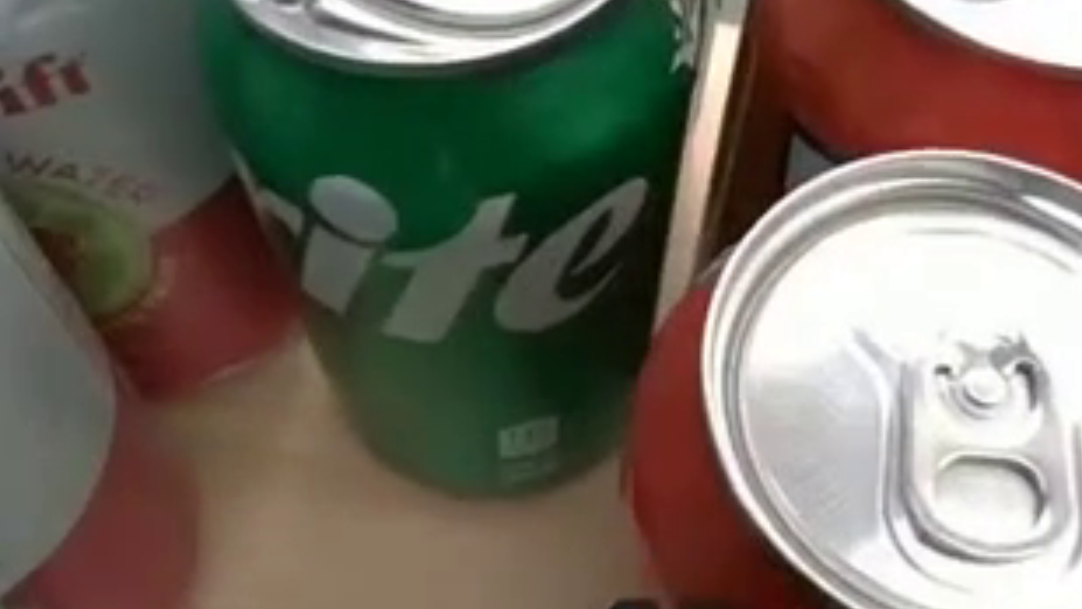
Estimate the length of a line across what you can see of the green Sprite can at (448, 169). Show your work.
Actual size ≈ 5.5 cm
Edge pixels: (239, 169), (677, 169)
Size in pixels = 677 − 239 = 438 px
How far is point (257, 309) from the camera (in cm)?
21.9
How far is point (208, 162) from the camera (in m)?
0.180
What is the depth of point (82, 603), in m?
0.177
